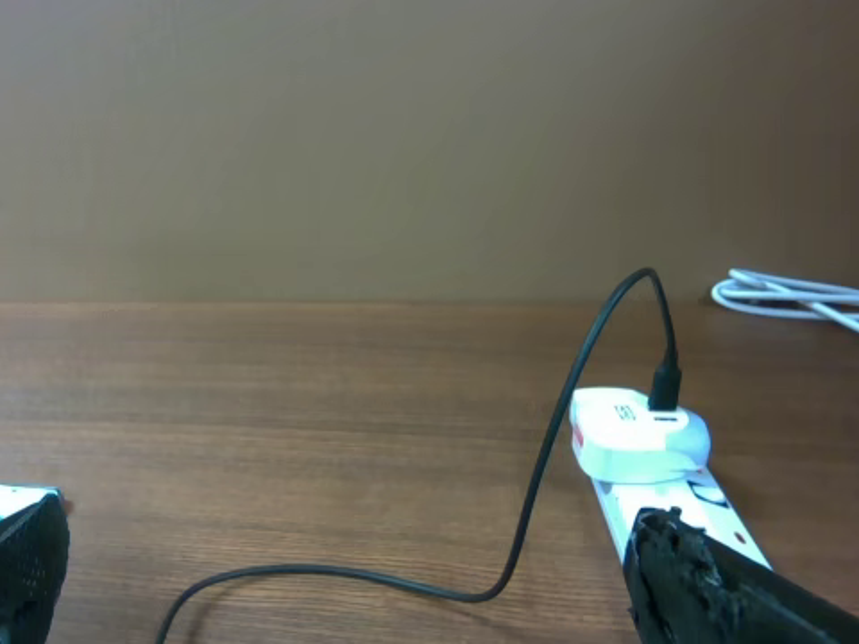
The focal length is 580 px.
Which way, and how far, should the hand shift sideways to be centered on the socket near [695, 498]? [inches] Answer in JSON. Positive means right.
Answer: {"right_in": 7.5}
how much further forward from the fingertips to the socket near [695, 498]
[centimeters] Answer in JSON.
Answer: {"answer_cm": 18.0}
